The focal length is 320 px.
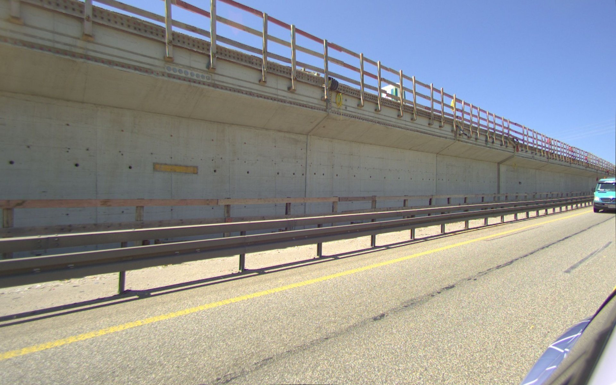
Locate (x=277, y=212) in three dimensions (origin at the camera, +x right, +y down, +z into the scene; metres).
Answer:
(-0.92, 0.79, 11.09)

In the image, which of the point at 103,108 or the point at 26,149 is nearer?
the point at 26,149

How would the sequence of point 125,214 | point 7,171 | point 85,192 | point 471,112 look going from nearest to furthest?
point 7,171
point 85,192
point 125,214
point 471,112

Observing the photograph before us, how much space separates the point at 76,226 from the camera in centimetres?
613

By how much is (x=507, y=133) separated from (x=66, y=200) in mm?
25683

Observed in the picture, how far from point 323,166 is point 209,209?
4910mm

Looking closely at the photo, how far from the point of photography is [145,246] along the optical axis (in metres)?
8.33

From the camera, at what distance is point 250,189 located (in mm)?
10427

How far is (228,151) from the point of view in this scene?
993 cm

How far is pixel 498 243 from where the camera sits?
28.8 ft

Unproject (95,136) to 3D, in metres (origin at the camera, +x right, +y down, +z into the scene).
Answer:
(-5.02, -1.22, 7.66)

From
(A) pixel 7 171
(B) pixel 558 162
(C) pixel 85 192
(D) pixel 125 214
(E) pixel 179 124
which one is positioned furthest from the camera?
(B) pixel 558 162

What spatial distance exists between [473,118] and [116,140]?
60.1ft

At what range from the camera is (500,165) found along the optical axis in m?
24.9

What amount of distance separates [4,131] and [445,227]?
13.3m

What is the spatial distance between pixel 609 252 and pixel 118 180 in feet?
39.8

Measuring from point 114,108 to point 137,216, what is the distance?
295 cm

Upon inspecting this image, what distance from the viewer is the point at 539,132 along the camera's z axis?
27654 mm

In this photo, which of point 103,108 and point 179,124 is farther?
point 179,124

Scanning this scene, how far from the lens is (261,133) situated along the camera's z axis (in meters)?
10.7

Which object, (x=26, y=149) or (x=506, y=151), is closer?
(x=26, y=149)

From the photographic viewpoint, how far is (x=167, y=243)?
719 cm

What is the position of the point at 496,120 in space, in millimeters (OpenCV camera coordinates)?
(12810, -4362, 21184)
